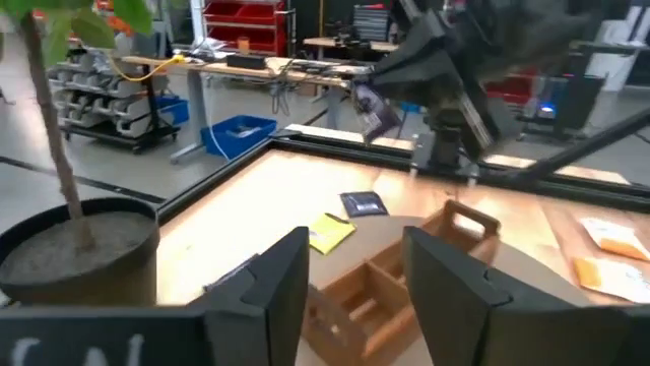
Q: Work out whether, in its camera frame, the gripper shifts up or down to point straight at the wooden box at 382,330.
A: Down.
Q: Along the gripper's axis, how far is the wooden box at 382,330 ahead of the jaws?
A: 10.9 cm.
Q: What's the horizontal offset of the wooden box at 382,330 from the tool tip in this view?
A: Right 3.3 cm.
